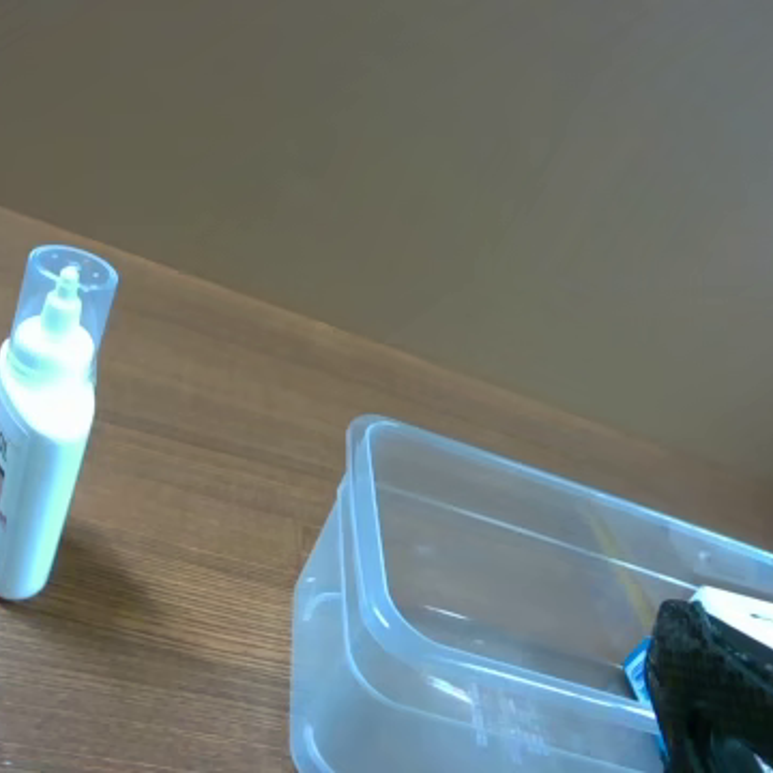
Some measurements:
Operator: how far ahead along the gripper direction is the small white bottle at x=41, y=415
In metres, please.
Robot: about 0.136 m
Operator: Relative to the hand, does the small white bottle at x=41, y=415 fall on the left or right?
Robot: left
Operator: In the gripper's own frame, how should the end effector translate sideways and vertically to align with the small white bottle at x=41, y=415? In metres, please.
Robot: 0.093 m left, 0.040 m down
